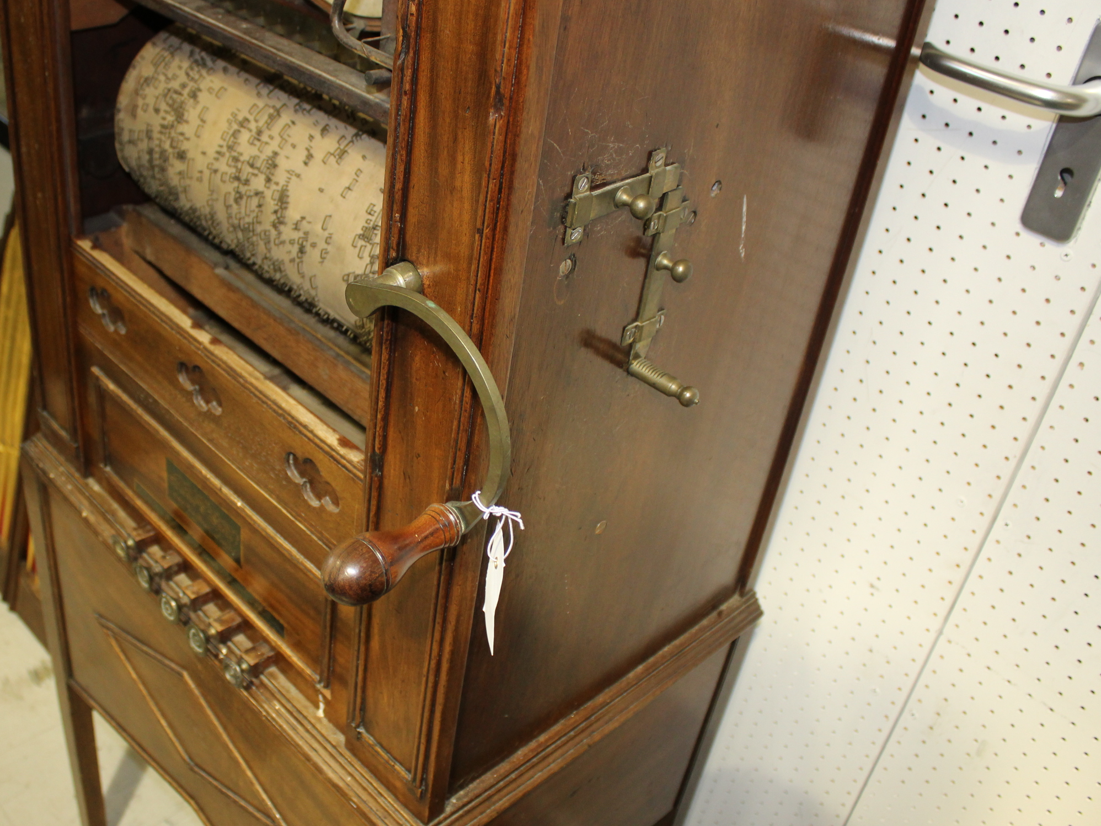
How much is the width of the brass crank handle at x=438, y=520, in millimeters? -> I'd put it at 126 millimeters.
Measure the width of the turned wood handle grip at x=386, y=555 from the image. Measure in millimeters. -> Around 38 millimeters, I'd say.
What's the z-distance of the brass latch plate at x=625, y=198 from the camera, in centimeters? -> Depth: 102.1 centimeters.
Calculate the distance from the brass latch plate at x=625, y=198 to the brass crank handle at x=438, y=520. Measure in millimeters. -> Close to 252 millimeters.
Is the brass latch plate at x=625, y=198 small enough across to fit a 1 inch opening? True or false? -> false
